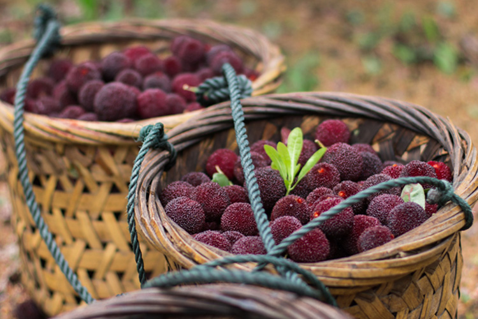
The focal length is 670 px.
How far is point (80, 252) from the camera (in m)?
0.57
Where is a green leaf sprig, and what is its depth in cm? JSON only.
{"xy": [292, 159], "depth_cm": 47.4}
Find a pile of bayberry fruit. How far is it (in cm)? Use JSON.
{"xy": [301, 201], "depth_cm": 43.6}
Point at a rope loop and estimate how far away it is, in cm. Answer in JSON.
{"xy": [221, 90], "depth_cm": 54.8}
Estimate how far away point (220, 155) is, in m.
0.51
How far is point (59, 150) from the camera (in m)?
0.54
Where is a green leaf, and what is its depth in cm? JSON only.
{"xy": [294, 149], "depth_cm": 47.9}
